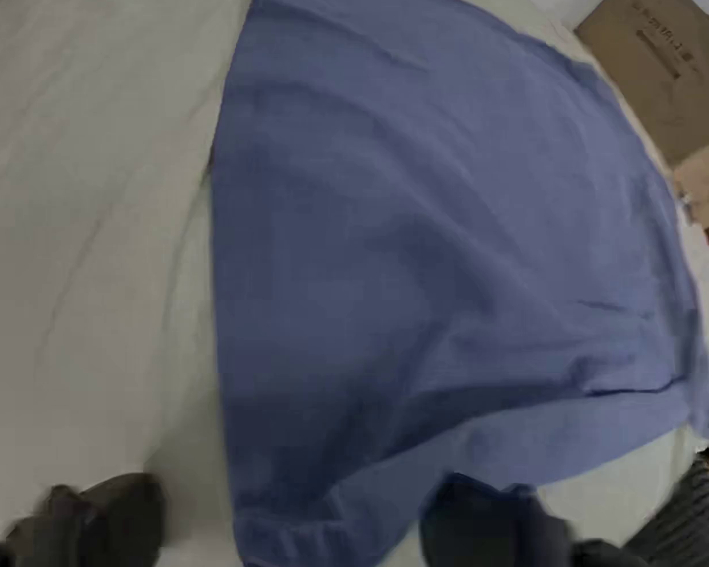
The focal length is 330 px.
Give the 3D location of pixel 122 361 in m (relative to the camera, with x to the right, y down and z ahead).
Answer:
(-0.069, 0.022, 0.078)

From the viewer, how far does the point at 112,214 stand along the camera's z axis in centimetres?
9.0

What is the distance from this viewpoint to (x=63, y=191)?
0.084 meters

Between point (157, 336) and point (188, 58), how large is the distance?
0.131 m

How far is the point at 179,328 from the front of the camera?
0.289 ft

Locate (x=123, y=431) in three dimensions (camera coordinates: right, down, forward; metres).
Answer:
(-0.068, 0.043, 0.072)

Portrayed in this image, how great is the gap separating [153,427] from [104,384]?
21mm

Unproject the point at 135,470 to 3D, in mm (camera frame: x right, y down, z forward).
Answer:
(-64, 54, 70)

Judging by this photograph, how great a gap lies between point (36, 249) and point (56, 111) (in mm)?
71

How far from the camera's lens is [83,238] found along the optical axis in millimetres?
83

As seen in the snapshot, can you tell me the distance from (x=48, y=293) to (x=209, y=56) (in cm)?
12.7

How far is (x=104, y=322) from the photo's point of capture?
7.9 centimetres

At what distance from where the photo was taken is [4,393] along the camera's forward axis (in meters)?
0.057

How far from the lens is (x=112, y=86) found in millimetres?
102

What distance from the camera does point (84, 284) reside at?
80mm

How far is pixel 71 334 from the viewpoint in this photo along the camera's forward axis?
7.4cm
